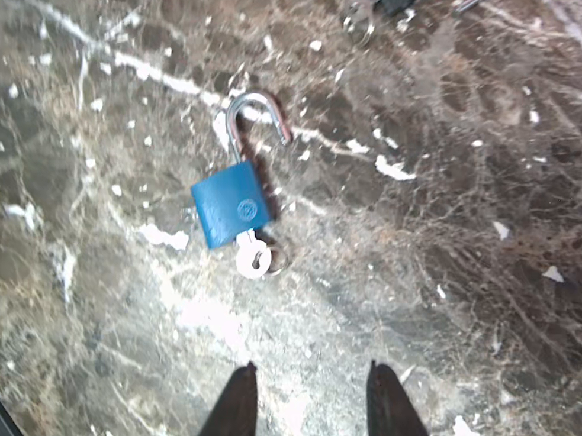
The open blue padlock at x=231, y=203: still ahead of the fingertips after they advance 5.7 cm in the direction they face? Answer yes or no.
Yes.

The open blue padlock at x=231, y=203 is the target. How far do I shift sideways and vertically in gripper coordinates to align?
Left 3.8 cm; down 2.6 cm.

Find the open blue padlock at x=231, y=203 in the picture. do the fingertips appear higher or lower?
Lower.

